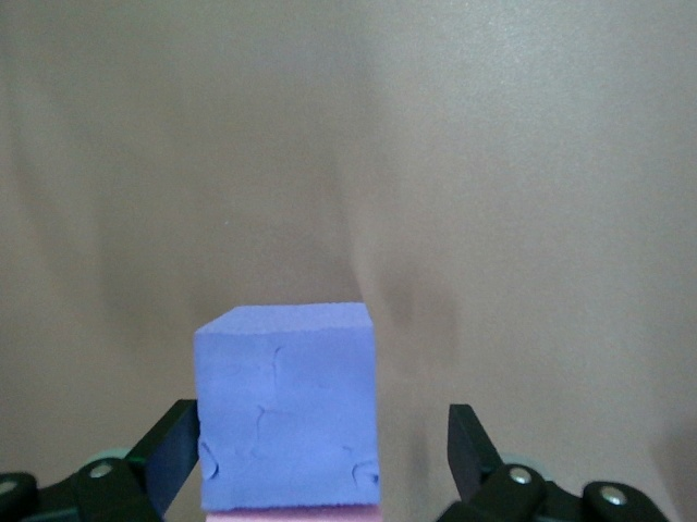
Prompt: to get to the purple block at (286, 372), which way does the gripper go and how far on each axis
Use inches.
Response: left: 0.4 in, up: 1.2 in, back: 1.0 in

